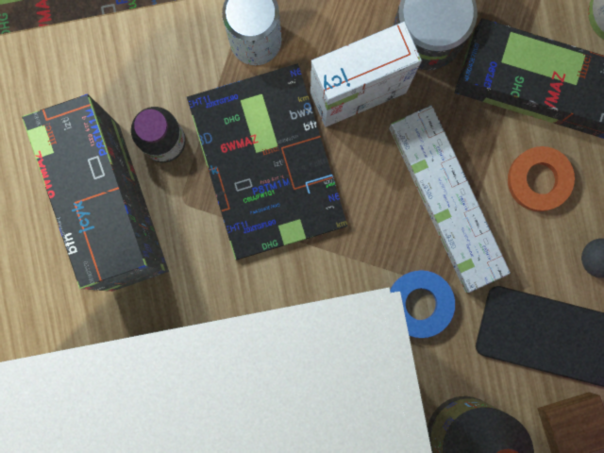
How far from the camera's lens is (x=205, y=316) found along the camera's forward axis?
4.443 ft

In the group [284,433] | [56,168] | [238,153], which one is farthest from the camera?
[238,153]

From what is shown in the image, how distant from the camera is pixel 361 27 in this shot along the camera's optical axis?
137.1 cm

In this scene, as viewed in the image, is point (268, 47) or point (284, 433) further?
point (268, 47)

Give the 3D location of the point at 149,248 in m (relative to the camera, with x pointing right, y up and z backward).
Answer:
(-0.141, -0.021, -1.238)

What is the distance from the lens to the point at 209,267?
1357 millimetres

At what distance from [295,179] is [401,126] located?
11.8 cm

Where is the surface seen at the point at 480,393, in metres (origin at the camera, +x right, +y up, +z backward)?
(0.180, -0.168, -1.349)

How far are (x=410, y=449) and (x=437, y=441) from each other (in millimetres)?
477

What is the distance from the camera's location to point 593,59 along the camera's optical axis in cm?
129.2

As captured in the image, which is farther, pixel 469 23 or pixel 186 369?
pixel 469 23

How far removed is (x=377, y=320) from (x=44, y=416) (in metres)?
0.201

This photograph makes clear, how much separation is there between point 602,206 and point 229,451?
697 mm

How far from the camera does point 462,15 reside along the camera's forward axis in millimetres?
1260

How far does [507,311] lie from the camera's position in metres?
1.346

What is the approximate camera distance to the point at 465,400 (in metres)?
1.289

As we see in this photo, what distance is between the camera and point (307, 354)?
778 mm
